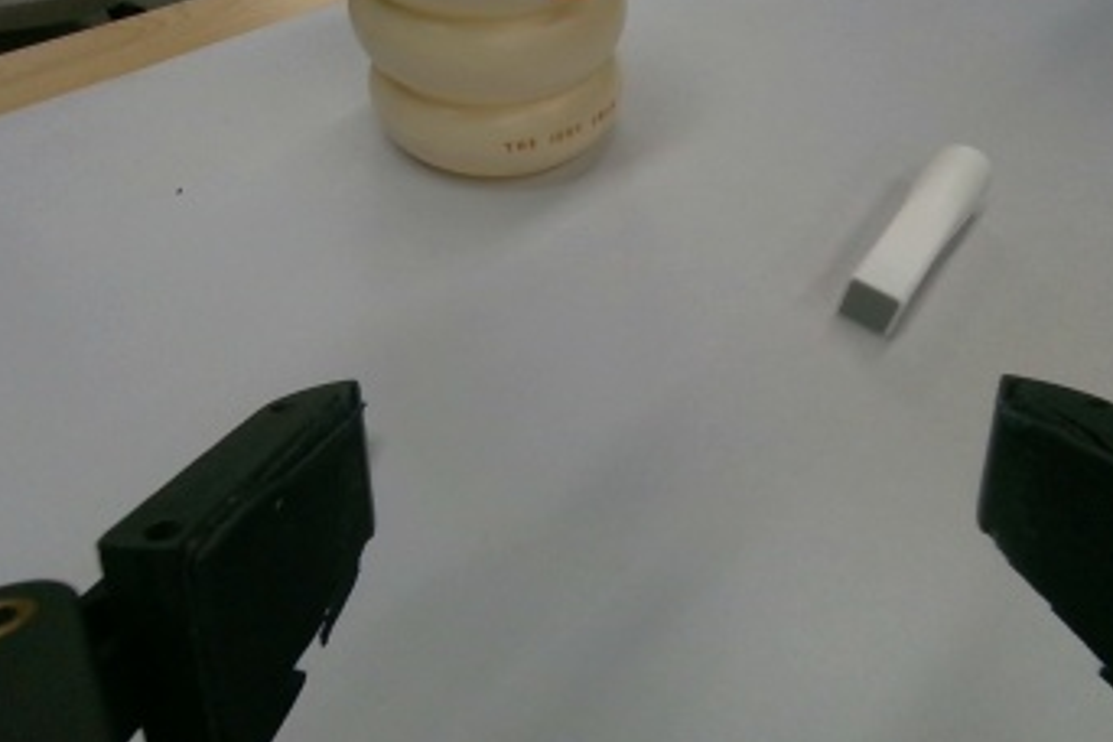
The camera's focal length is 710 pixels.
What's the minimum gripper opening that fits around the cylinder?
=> approximately 23 mm
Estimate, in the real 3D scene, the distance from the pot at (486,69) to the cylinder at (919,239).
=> approximately 159 mm
